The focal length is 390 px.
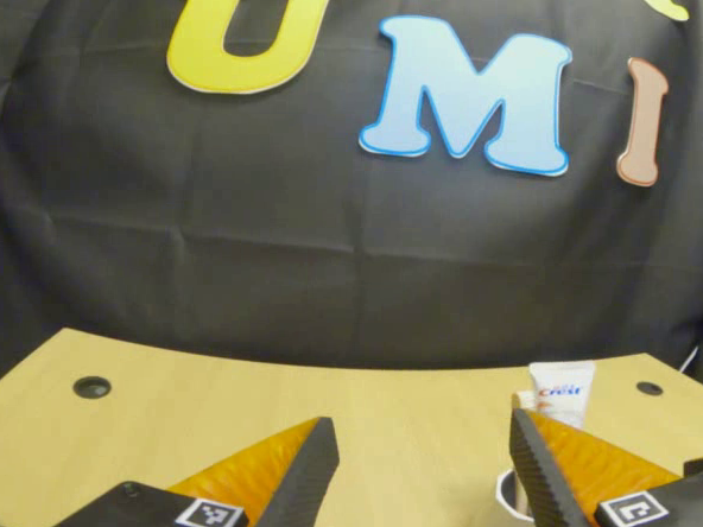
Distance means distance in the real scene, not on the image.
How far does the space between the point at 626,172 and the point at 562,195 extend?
0.186 meters

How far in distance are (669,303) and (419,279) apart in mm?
685

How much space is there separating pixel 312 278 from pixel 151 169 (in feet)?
1.348

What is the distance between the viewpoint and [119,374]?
0.490 m

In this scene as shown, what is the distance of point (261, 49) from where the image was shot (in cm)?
63.2

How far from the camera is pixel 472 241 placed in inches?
27.59

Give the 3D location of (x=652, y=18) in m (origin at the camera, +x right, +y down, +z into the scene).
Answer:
(0.792, -0.791, 0.586)

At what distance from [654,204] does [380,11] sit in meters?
0.804

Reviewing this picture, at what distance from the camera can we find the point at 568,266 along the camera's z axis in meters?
0.709

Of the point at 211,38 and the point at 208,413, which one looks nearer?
the point at 208,413

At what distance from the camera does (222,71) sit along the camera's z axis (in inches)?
25.07

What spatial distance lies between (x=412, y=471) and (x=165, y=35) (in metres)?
0.982

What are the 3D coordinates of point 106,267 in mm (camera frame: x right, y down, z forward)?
(-534, 15, 698)

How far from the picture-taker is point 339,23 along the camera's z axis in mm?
623

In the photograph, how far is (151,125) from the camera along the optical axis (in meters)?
0.648

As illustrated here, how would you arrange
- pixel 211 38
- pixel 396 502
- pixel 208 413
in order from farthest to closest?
pixel 211 38, pixel 208 413, pixel 396 502

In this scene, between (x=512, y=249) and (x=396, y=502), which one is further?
(x=512, y=249)

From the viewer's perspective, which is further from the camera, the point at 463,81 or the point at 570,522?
the point at 463,81

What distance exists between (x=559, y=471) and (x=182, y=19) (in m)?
0.953

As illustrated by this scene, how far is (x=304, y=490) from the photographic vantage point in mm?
106

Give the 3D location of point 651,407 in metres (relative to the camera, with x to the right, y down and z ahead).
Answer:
(0.503, 0.300, 0.464)

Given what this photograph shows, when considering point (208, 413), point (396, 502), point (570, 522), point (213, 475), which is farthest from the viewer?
point (208, 413)

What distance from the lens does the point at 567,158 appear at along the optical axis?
67.1cm
